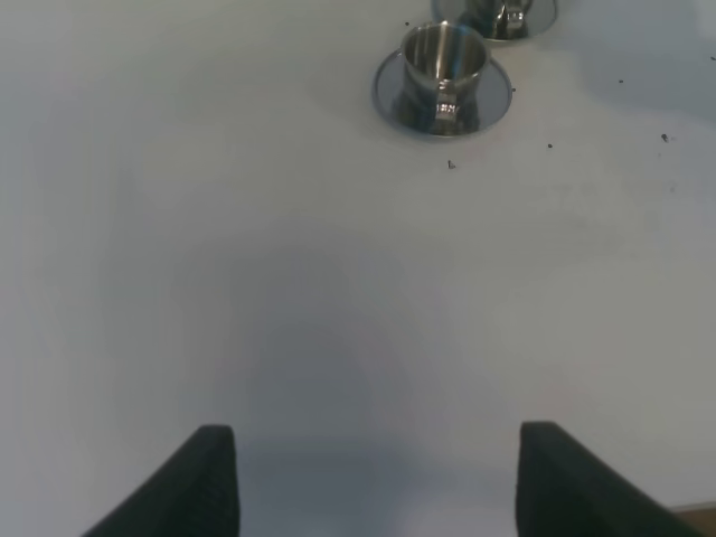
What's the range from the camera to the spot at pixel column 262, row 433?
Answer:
0.347 m
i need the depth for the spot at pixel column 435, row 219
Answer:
0.417 m
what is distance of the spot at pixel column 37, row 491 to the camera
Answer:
0.334 m
